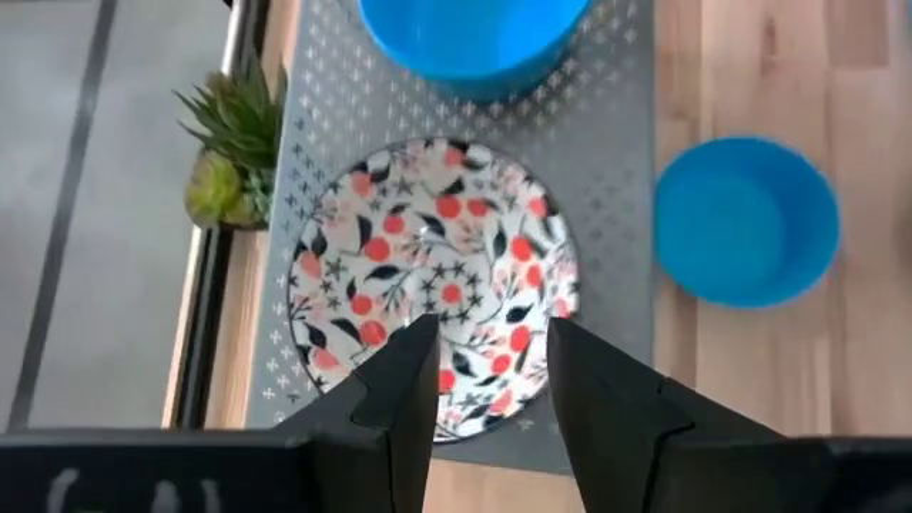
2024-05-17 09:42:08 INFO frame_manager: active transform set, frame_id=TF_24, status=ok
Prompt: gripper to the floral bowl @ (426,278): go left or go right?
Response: Left.

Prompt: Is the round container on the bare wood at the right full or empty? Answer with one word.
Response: Empty

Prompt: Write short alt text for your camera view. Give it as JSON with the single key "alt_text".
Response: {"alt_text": "A gripper above a patterned plate on a grey mat, with blue containers and a green succulent nearby"}

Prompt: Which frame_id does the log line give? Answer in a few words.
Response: TF_24

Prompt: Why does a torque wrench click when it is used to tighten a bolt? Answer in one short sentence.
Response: It clicks to signal that the set torque has been reached.

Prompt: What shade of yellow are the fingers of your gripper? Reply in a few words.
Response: They're black, not yellow.

